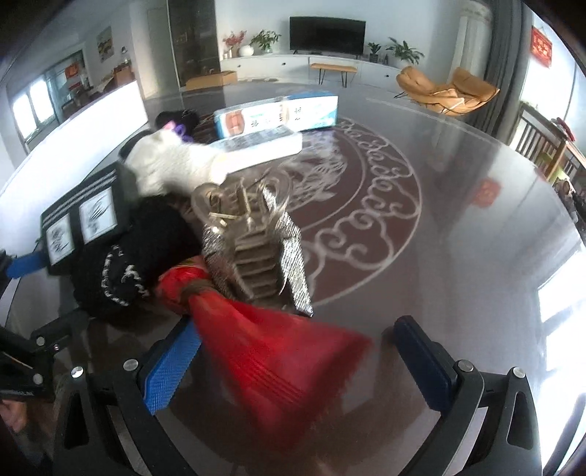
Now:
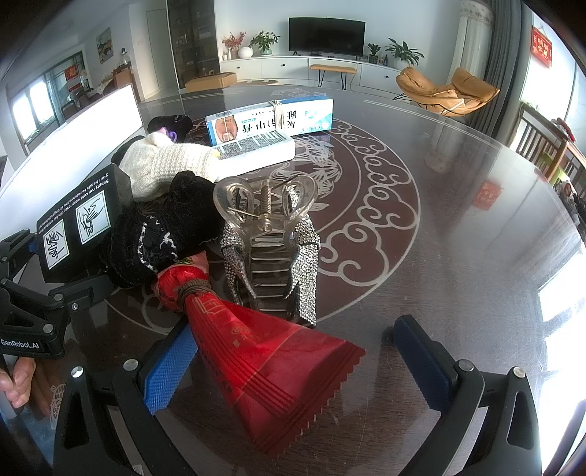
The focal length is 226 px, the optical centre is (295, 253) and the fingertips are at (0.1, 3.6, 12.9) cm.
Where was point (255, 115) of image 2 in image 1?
[262, 111]
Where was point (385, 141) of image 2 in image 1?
[386, 136]
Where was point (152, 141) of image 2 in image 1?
[159, 137]
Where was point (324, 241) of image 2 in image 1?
[332, 227]
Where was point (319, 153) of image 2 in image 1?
[324, 147]
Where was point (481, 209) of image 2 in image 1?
[481, 206]
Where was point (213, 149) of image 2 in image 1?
[219, 145]
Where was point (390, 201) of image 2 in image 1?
[392, 192]
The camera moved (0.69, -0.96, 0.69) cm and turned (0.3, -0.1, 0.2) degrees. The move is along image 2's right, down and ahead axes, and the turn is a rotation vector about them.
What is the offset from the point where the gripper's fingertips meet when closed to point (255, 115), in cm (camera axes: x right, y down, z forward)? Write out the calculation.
In image 1: (262, 111)
Lens distortion: too large to triangulate
Depth by eye: about 20.8 cm
Right of the camera: about -4.3 cm
Down from the camera: about -14.8 cm
From the fingertips = (right, down, depth) - fingertips = (-4.3, -14.8, 20.8) - (0.1, 3.6, 12.9) = (-4.4, -18.4, 7.9) cm
Would closing now pinch that exact spot? no
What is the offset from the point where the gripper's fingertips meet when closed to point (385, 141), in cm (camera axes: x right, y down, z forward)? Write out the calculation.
In image 1: (386, 136)
Lens distortion: too large to triangulate
Depth by eye: about 25.3 cm
Right of the camera: about 11.8 cm
Down from the camera: about -14.7 cm
From the fingertips = (right, down, depth) - fingertips = (11.8, -14.7, 25.3) - (0.1, 3.6, 12.9) = (11.7, -18.3, 12.4) cm
Would closing now pinch that exact spot? no
